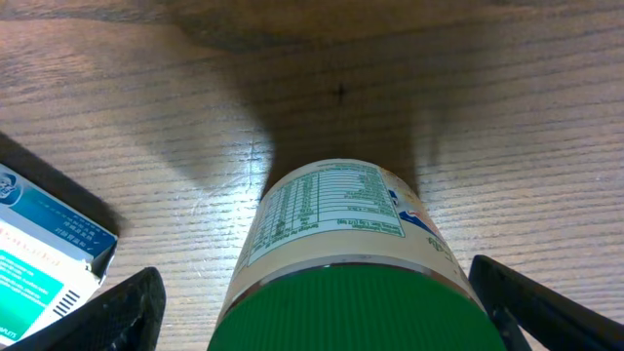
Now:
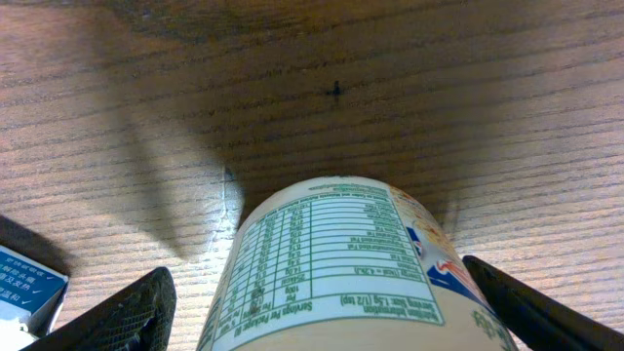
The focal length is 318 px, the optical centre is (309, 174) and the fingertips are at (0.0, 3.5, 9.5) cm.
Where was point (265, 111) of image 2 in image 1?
[287, 105]
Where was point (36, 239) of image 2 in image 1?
[97, 202]
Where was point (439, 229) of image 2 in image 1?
[414, 198]
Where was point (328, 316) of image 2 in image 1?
[329, 229]
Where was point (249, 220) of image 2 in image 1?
[270, 191]
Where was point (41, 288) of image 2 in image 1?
[99, 240]
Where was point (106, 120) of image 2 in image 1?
[165, 107]
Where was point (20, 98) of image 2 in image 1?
[103, 89]
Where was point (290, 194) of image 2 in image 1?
[303, 170]
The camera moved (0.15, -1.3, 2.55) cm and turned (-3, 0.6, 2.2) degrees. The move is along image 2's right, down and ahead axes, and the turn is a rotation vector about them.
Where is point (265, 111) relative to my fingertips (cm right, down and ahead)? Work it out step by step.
In image 1: (287, 105)
Lens distortion: small
Corrected for the turn = (287, 105) rotated by (3, -0.6, -2.2) degrees = (280, 88)
Parallax in y = 88 - 111 = -23 px
Pixels from centre = 88 - 174 = -86 px
Depth = (focal length * move down - pixels from centre * move ahead) / parallax = (318 * (-1.3) - (-86) * 2.55) / (-23) = (-413.4 - (-219.3)) / (-23) = -194.1 / (-23) = 8.4 cm
Right of the camera = (x - centre x) * depth / focal length = (265 - 309) * 8.4 / 318 = -1.2 cm
Down from the camera = (y - centre y) * depth / focal length = (111 - 174) * 8.4 / 318 = -1.7 cm
From the fingertips = (right, down, depth) - fingertips = (-1.2, -1.7, 8.4) - (0.0, 3.5, 9.5) = (-1.2, -5.2, -1.1) cm
Would closing now pinch that exact spot? no
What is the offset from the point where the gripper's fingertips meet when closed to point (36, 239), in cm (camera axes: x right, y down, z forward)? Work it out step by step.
In image 1: (97, 202)
Lens distortion: small
Corrected for the turn = (97, 202) rotated by (3, -0.6, -2.2) degrees = (94, 194)
Parallax in x = 94 - 36 = 58 px
Pixels from centre = 94 - 309 = -215 px
Depth = (focal length * move right - pixels from centre * move ahead) / parallax = (318 * 0.15 - (-215) * 2.55) / 58 = (47.7 - (-548.25)) / 58 = 595.95 / 58 = 10.3 cm
Right of the camera ≈ -9.0 cm
Down from the camera ≈ 2.1 cm
From the fingertips = (right, down, depth) - fingertips = (-9.0, 2.1, 10.3) - (0.0, 3.5, 9.5) = (-9.0, -1.4, 0.8) cm
Would closing now pinch that exact spot? no
